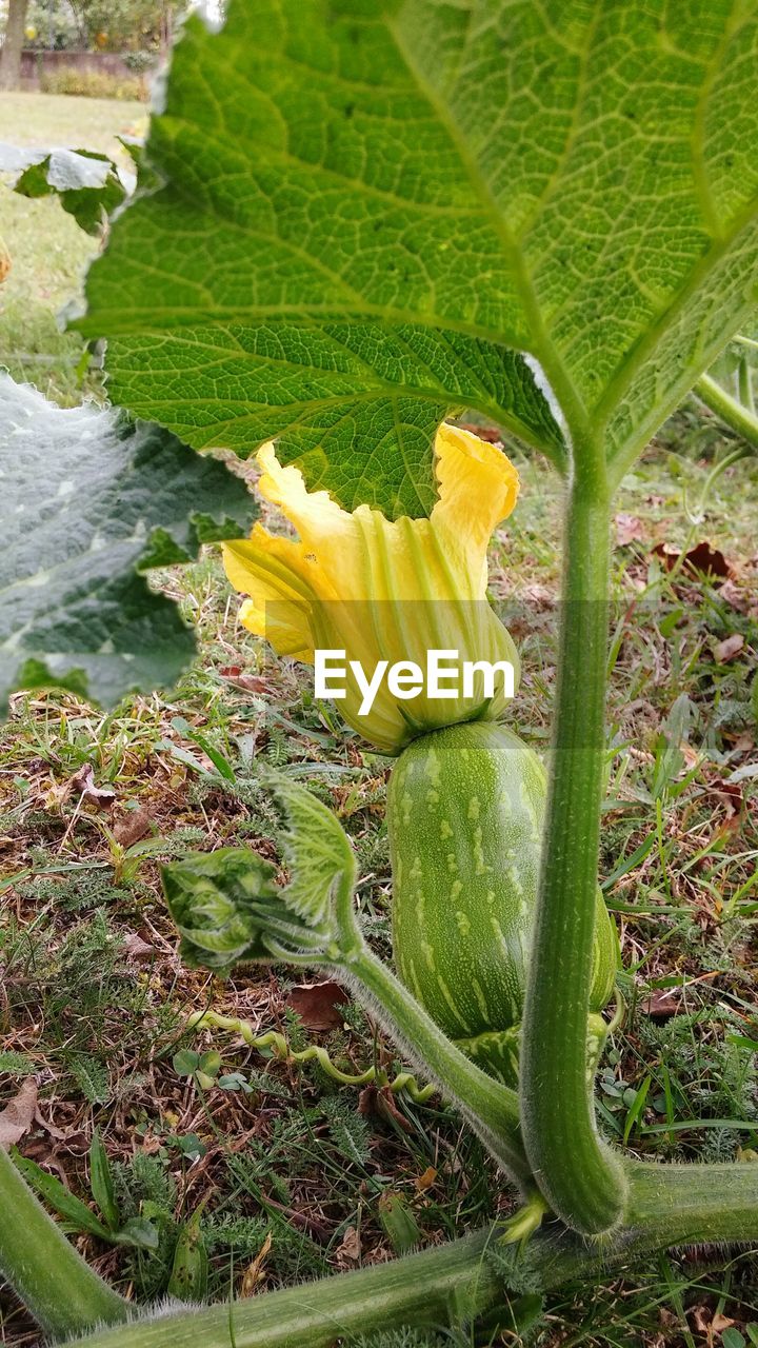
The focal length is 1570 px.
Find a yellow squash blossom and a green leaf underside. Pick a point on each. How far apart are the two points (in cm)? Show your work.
Yellow squash blossom: pixel (386, 586), depth ≈ 53.7 cm
Green leaf underside: pixel (331, 398), depth ≈ 49.6 cm
Offset across the image ≈ 6.0 cm
Depth offset = 53.7 − 49.6 = 4.1 cm
Straight-line distance = √(offset across the image² + depth offset²) = √(6.0² + 4.1²) = 7.3 cm
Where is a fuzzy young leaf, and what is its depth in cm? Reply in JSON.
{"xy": [312, 852], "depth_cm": 43.3}
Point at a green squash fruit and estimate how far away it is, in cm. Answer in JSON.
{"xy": [474, 886], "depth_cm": 52.8}
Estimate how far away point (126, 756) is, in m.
0.717
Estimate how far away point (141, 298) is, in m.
0.417
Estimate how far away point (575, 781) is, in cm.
43.9
